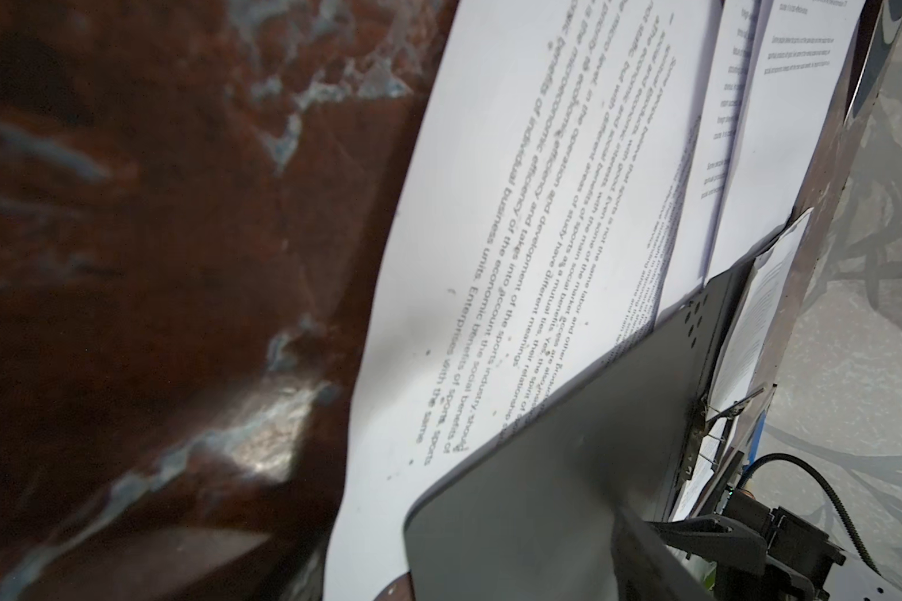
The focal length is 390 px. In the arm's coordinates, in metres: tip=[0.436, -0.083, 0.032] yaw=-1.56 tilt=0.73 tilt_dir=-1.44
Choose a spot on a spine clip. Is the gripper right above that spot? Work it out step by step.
Spine clip: pixel (699, 438)
Spot straight below the gripper: (425, 480)
Gap right in the image ≈ 0.264 m
Gap up in the image ≈ -0.128 m (measured in the arm's xy plane; from this camera angle, the point appears above the landing spot)
Image right, in the arm's axes = (cos(yaw), sin(yaw)) = (cos(-1.56), sin(-1.56)) = (0.011, -1.000)
Image up, in the arm's axes = (-sin(yaw), cos(yaw)) = (1.000, 0.011)
Move = gap right * image right + gap up * image up = 0.264 * (0.011, -1.000) + (-0.128) * (1.000, 0.011) = (-0.125, -0.265) m
New position = tip + move = (0.436, -0.083) + (-0.125, -0.265) = (0.311, -0.348) m
Length of the move = sqrt((-0.125)^2 + (-0.265)^2) = 0.293 m
Lined up (within 0.02 m)? 0.293 >= 0.02, so no
